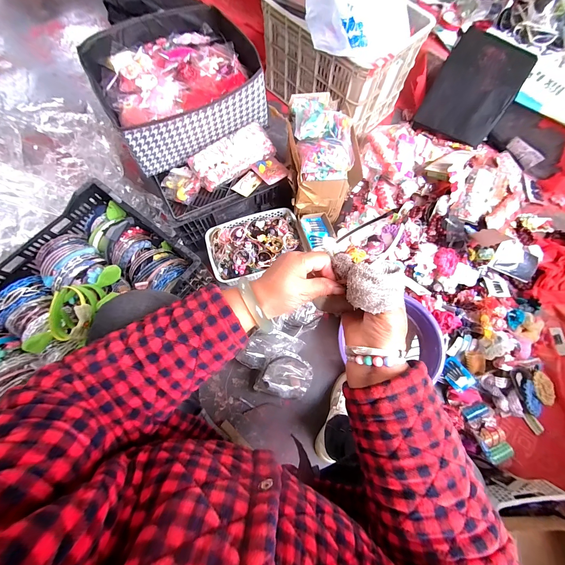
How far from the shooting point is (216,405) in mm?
739

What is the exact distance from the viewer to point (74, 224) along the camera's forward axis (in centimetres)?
72.7

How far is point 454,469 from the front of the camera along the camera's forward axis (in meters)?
0.23

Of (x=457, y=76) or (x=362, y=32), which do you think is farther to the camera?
(x=457, y=76)

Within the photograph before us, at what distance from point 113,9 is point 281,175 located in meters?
1.10

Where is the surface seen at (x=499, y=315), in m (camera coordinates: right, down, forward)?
(0.666, 0.102, 0.777)

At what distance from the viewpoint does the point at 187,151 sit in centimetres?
71.2

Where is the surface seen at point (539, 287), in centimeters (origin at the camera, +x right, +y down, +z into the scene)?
(88.5, 1.8, 87.1)

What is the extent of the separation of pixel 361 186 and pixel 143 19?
82.8 centimetres

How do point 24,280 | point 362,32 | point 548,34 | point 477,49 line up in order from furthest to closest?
point 548,34
point 477,49
point 362,32
point 24,280

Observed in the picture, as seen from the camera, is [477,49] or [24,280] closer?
[24,280]

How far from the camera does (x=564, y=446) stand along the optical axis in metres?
0.75

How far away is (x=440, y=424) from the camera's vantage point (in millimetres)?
246

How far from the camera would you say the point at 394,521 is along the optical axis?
240mm

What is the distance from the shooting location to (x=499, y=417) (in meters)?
0.75

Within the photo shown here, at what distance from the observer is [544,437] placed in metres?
0.76

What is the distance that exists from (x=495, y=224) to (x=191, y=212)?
98.9cm

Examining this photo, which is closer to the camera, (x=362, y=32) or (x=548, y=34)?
(x=362, y=32)

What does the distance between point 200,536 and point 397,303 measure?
0.829ft

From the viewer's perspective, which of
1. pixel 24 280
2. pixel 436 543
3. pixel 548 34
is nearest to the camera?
pixel 436 543

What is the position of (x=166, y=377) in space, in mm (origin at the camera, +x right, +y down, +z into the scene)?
(-122, 100, 264)

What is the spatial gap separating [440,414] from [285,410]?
56.3cm

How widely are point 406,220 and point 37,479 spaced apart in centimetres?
101.1
